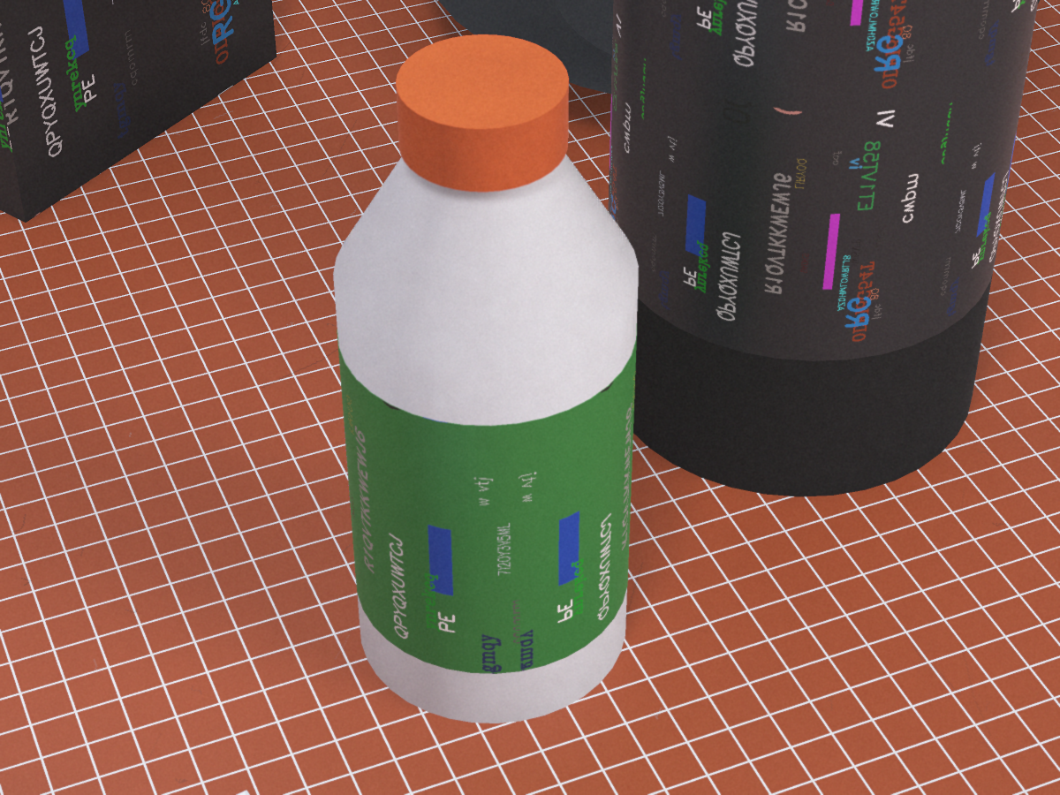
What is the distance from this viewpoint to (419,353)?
0.397 meters

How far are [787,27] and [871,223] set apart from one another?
0.164ft

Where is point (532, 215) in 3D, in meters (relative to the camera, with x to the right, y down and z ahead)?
(0.000, -0.032, 0.392)

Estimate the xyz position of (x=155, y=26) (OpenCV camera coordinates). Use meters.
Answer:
(-0.099, -0.099, 0.598)

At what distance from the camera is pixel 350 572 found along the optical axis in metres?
0.490

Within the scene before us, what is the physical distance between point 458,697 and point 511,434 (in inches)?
2.85

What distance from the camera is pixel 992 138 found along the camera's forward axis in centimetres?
46.2

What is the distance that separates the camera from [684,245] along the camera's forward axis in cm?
47.5

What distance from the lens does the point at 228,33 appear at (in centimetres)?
62.4

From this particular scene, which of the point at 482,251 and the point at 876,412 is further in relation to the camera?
the point at 876,412

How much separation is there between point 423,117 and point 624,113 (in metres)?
0.103

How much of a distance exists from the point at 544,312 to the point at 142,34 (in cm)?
23.9

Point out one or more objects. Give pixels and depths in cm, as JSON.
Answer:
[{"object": "bottle", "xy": [488, 395], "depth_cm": 40.0}]

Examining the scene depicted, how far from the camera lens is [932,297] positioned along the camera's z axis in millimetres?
479

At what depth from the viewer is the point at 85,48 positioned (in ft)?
1.898

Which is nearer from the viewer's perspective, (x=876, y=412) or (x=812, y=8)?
(x=812, y=8)

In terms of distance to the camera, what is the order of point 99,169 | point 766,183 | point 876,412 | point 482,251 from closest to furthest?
point 482,251, point 766,183, point 876,412, point 99,169

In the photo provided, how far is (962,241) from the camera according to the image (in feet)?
1.558
